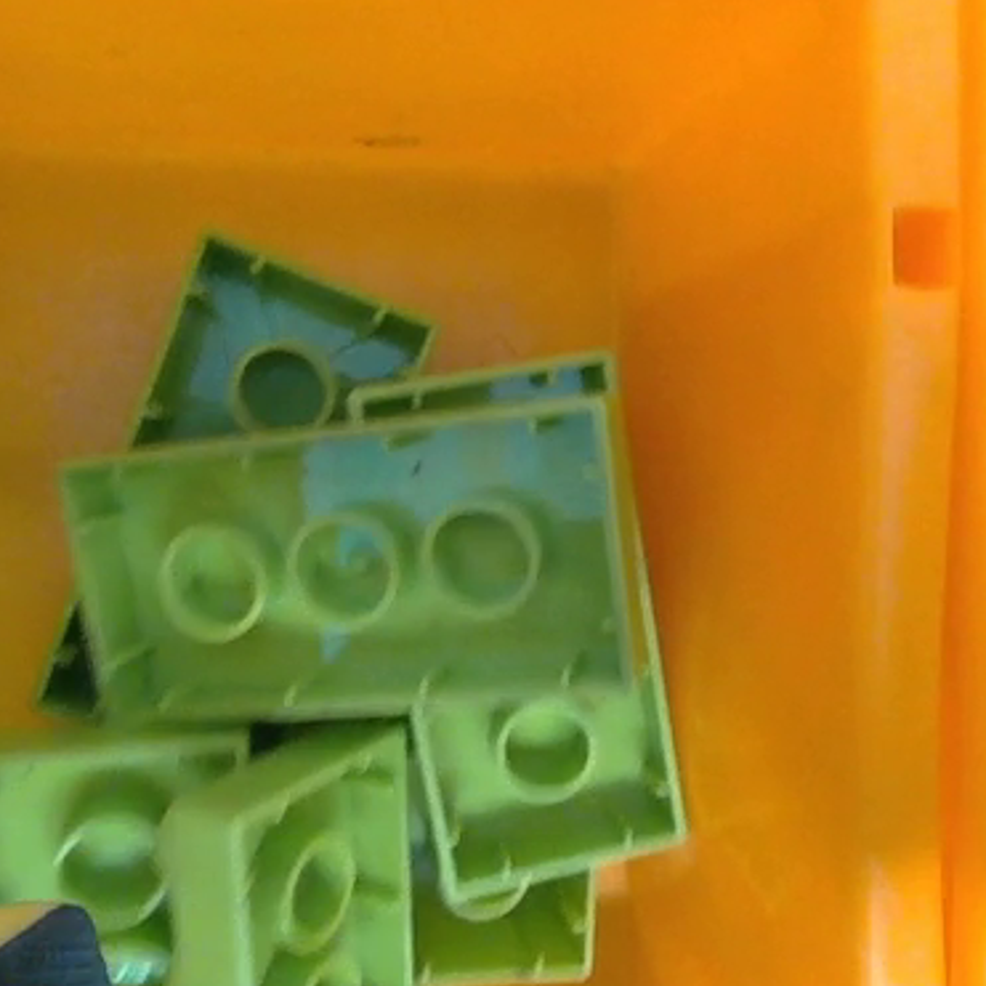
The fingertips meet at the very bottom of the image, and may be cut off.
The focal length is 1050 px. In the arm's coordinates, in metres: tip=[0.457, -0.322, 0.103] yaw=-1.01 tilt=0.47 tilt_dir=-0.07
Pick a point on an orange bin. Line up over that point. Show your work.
Orange bin: at (814, 166)
Going straight down, the gripper lands at: (502, 813)
Gap right in the image ≈ 0.028 m
Gap up in the image ≈ 0.075 m
Image right, in the arm's axes = (cos(yaw), sin(yaw)) = (cos(-1.01), sin(-1.01)) = (0.532, -0.847)
Image up, in the arm's axes = (-sin(yaw), cos(yaw)) = (0.847, 0.532)
Move = gap right × image right + gap up × image up = 0.028 × (0.532, -0.847) + 0.075 × (0.847, 0.532) = (0.078, 0.016) m
Target = tip + move = (0.457, -0.322) + (0.078, 0.016) = (0.535, -0.306) m
Distance to move = √(0.078² + 0.016²) = 0.080 m
Lined up before the move (within 0.02 m)? 0.080 ≥ 0.02, so no
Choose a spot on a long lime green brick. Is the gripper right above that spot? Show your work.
Long lime green brick: at (291, 851)
Going straight down, the gripper lands at: (502, 813)
Gap right in the image ≈ -0.026 m
Gap up in the image ≈ 0.003 m
Image right, in the arm's axes = (cos(yaw), sin(yaw)) = (cos(-1.01), sin(-1.01)) = (0.532, -0.847)
Image up, in the arm's axes = (-sin(yaw), cos(yaw)) = (0.847, 0.532)
Move = gap right × image right + gap up × image up = -0.026 × (0.532, -0.847) + 0.003 × (0.847, 0.532) = (-0.011, 0.024) m
Target = tip + move = (0.457, -0.322) + (-0.011, 0.024) = (0.446, -0.298) m
Distance to move = √((-0.011)² + 0.024²) = 0.026 m
Lined up (within 0.02 m)? 0.026 ≥ 0.02, so no
